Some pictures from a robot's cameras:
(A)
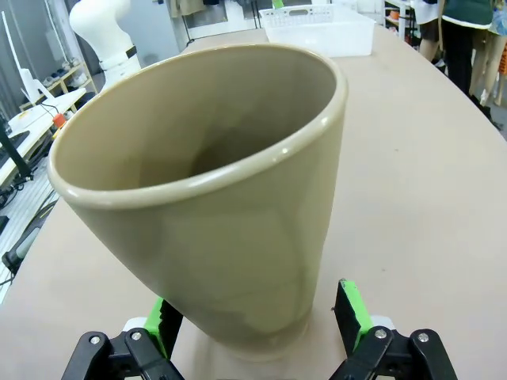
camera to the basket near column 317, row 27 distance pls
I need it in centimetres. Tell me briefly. Its depth is about 44.8 cm.
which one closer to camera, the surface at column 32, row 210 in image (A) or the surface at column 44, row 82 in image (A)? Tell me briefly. The nearer one is the surface at column 32, row 210 in image (A).
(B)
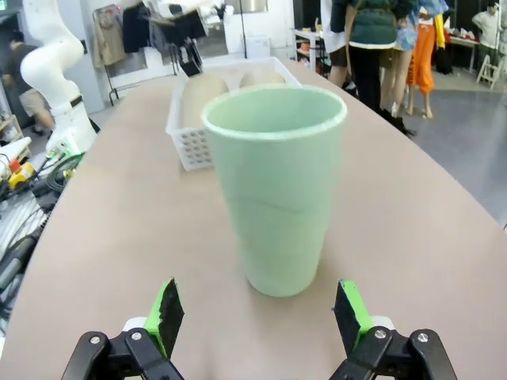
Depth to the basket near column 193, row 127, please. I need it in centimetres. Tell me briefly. 37.5 cm or so.
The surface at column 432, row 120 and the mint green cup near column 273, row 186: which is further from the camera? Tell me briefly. The surface at column 432, row 120.
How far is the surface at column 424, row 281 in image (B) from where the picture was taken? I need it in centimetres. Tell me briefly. Depth: 23.4 cm.
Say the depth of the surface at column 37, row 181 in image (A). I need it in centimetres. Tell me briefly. I'd estimate 64.9 cm.
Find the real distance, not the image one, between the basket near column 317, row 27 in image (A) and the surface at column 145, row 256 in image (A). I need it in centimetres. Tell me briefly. About 52.2 cm apart.
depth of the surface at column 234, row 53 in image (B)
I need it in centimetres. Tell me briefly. It's about 359.3 cm away.
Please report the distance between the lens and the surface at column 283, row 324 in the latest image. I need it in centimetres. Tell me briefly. The depth is 22.2 cm.
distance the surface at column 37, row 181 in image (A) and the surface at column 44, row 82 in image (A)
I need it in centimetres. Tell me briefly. That's roughly 245.7 cm.
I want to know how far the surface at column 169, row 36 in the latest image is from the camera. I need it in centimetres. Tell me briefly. Close to 45.6 cm.
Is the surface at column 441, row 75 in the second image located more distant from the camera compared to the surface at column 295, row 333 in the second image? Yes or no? Yes
